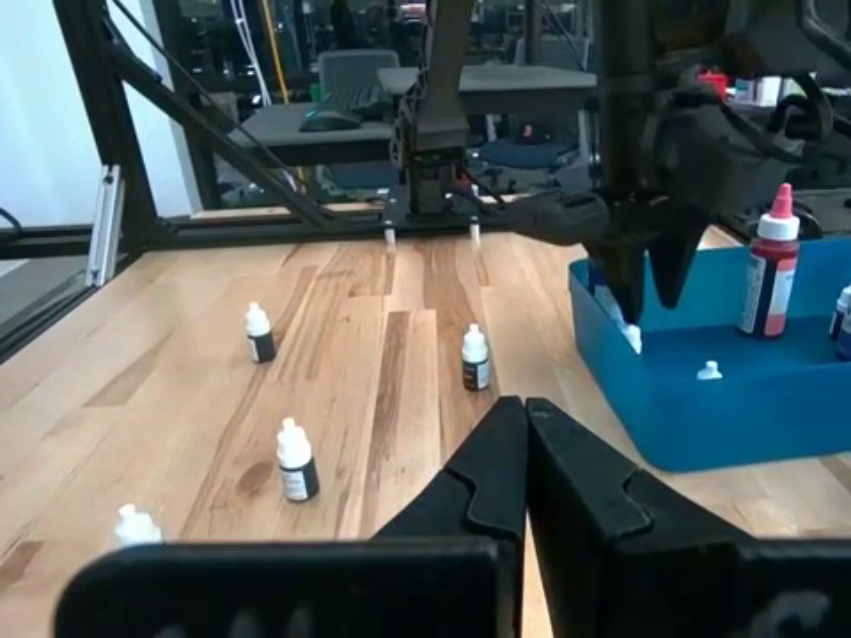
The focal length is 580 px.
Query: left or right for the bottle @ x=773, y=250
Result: right
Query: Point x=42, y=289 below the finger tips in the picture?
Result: no
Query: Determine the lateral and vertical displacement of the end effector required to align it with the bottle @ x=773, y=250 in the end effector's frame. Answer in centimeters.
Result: 22.2 cm to the right / 4.6 cm down
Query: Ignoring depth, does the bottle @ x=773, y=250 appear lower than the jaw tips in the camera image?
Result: no
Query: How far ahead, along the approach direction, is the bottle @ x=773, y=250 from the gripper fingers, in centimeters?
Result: 33.1 cm
